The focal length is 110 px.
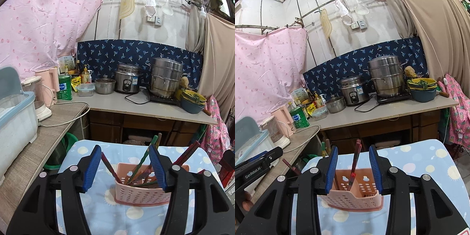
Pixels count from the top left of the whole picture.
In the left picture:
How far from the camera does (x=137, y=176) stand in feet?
0.840

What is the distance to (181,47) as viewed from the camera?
0.967 m

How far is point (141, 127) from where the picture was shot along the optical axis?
872 mm

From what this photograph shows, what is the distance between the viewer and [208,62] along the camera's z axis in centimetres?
76.6

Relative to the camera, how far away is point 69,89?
0.753 meters

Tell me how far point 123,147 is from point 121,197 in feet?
0.851

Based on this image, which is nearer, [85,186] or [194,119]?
[85,186]

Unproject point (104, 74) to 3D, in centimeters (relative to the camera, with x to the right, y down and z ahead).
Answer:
(-15.4, -49.7, 121.5)

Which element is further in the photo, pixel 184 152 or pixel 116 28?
pixel 116 28

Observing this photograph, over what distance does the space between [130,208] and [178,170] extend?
29.6 cm

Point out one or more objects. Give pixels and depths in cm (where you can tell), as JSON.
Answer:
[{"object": "pink kettle", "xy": [50, 87]}, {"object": "rice cooker", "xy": [127, 79], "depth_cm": 90.0}, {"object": "light blue dotted cloth", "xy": [91, 209], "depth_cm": 23.9}, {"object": "steel steamer", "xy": [166, 77], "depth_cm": 76.4}, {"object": "white dish bin", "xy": [6, 130]}, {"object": "pink perforated utensil basket", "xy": [142, 194], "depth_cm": 20.7}]

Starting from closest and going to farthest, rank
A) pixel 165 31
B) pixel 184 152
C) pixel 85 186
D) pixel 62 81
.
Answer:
pixel 85 186 → pixel 184 152 → pixel 62 81 → pixel 165 31

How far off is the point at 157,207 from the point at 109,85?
2.922 feet

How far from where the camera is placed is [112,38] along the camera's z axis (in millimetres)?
1034

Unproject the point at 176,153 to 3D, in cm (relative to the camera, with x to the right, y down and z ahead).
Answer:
(27.2, 16.9, 44.8)

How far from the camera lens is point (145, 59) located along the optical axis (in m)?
1.025

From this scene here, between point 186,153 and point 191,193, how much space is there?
0.763 ft

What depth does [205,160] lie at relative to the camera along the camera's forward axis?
1.278 ft
